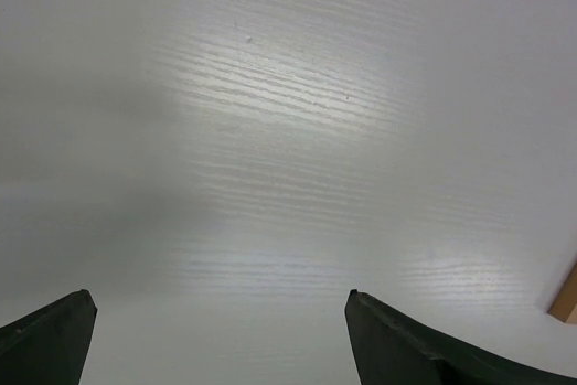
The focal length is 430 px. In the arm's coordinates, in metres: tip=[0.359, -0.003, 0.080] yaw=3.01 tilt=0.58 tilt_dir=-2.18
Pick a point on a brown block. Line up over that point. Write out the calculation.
Brown block: at (567, 308)
Going straight down, the gripper lands at: (179, 233)
Error right in the picture ≈ 0.287 m
Error up in the picture ≈ -0.089 m
Picture right, in the arm's axes = (cos(yaw), sin(yaw)) = (cos(3.01), sin(3.01)) = (-0.991, 0.131)
Picture up, in the arm's axes = (-sin(yaw), cos(yaw)) = (-0.131, -0.991)
Move = error right * picture right + error up * picture up = 0.287 * (-0.991, 0.131) + (-0.089) * (-0.131, -0.991) = (-0.273, 0.126) m
Goal = tip + move = (0.359, -0.003) + (-0.273, 0.126) = (0.086, 0.123) m
Length of the move = sqrt((-0.273)^2 + 0.126^2) = 0.301 m
Lined up before the move (within 0.02 m)? 0.301 >= 0.02, so no
